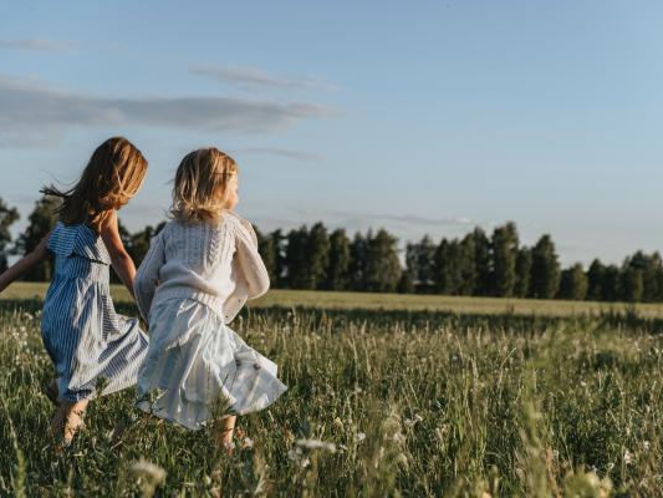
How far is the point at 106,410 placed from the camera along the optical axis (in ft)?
17.1

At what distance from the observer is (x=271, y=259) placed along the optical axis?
251 feet

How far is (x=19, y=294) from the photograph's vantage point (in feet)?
94.1

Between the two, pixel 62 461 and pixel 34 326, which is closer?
pixel 62 461

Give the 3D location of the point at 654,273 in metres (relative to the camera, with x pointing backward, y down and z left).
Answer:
(-79.28, 2.18, -29.03)

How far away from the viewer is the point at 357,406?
16.2ft

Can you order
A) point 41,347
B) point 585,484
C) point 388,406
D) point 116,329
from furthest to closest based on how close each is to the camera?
point 41,347
point 116,329
point 388,406
point 585,484

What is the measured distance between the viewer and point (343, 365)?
6585 millimetres

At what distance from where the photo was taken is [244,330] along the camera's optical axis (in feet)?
27.4

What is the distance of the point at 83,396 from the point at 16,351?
2.86m

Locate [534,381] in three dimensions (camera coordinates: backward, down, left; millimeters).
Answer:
(-4675, 700, -1071)

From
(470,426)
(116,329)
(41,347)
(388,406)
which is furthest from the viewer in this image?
(41,347)

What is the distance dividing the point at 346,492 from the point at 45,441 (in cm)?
186

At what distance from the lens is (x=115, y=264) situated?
501 cm

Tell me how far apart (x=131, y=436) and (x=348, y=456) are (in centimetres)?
104

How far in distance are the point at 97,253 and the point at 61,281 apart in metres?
0.26

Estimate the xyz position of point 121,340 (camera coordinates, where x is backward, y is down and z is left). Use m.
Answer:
(-5.08, 0.52, 1.20)

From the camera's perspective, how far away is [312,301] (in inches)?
1214

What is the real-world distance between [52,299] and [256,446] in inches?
85.4

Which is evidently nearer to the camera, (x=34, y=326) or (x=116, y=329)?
(x=116, y=329)

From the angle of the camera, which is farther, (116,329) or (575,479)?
(116,329)

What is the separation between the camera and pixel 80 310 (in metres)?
4.92

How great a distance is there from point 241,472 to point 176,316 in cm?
166
